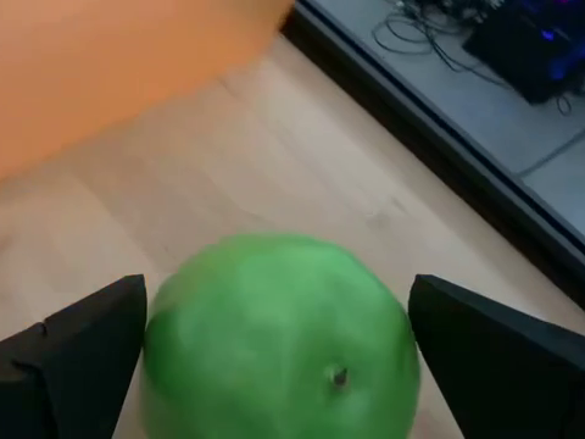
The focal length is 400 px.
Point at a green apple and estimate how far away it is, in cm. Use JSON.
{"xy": [280, 354], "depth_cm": 8.0}
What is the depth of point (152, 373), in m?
0.09
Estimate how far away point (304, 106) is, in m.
0.22
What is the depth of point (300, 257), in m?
0.10
